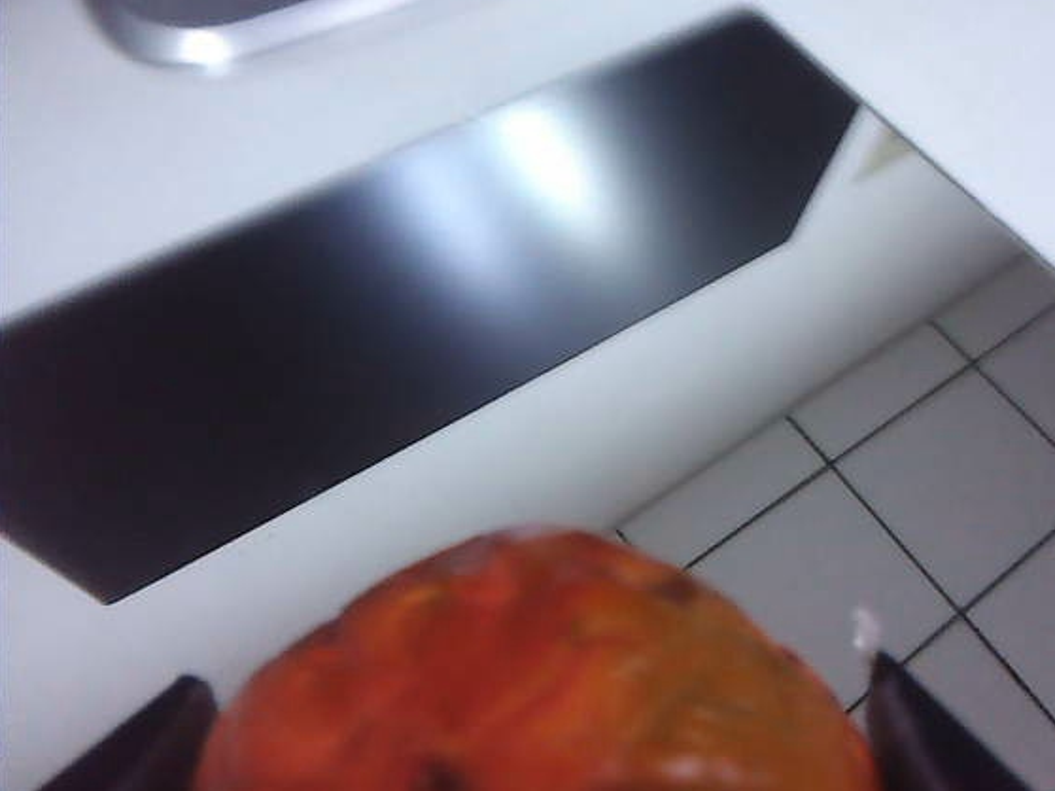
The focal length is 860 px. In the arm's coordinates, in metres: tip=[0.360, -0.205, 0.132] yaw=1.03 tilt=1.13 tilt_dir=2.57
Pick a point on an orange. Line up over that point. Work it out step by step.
Orange: pixel (536, 678)
Going straight down, the gripper lands at: (533, 694)
Gap right in the image ≈ 0.000 m
Gap up in the image ≈ -0.004 m
Image right, in the arm's axes = (cos(yaw), sin(yaw)) = (cos(1.03), sin(1.03)) = (0.515, 0.857)
Image up, in the arm's axes = (-sin(yaw), cos(yaw)) = (-0.857, 0.515)
Move = gap right × image right + gap up × image up = 0.000 × (0.515, 0.857) + (-0.004) × (-0.857, 0.515) = (0.003, -0.002) m
New position = tip + move = (0.360, -0.205) + (0.003, -0.002) = (0.363, -0.207) m
Distance to move = √(0.003² + (-0.002)²) = 0.004 m
Lined up already (within 0.02 m)? 0.004 < 0.02, so yes
